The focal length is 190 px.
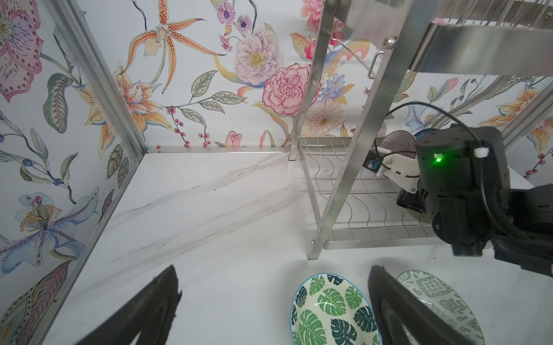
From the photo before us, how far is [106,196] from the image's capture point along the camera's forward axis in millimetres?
478

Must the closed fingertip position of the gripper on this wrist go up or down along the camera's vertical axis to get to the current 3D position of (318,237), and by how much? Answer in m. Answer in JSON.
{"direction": "down", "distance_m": 0.060}

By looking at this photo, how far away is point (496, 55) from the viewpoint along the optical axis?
15.0 cm

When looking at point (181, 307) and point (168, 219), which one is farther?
point (168, 219)

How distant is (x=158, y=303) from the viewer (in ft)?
0.259

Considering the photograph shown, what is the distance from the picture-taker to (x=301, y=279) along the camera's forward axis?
1.168 feet

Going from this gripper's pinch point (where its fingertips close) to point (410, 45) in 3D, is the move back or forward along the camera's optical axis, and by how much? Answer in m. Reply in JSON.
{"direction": "forward", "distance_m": 0.050}

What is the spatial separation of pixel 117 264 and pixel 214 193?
21.2cm

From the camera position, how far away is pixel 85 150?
1.371 ft

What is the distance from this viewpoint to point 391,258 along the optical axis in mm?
393

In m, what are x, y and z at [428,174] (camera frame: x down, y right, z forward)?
(0.008, 0.183, 0.229)

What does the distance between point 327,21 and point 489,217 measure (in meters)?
0.309

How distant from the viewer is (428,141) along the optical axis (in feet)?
0.760

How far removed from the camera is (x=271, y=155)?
1.887ft

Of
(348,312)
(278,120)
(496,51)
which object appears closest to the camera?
(496,51)

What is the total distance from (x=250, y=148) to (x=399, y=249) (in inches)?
17.84

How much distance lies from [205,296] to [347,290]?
0.768 feet

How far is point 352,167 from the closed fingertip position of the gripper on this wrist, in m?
0.168

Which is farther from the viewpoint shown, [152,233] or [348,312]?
[152,233]

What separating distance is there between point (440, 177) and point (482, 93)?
0.355 metres

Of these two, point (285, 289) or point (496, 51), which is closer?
point (496, 51)

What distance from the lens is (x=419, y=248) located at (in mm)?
411

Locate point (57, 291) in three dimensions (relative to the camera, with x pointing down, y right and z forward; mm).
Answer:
(214, -401, 359)

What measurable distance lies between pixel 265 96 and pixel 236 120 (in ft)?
0.349

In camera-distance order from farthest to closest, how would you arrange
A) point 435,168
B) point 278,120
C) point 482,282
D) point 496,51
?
point 278,120, point 482,282, point 435,168, point 496,51

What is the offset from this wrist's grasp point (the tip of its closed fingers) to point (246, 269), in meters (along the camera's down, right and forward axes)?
(0.126, -0.049, 0.266)

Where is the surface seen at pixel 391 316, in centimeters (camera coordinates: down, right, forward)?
(5.8, 4.9, 8.0)
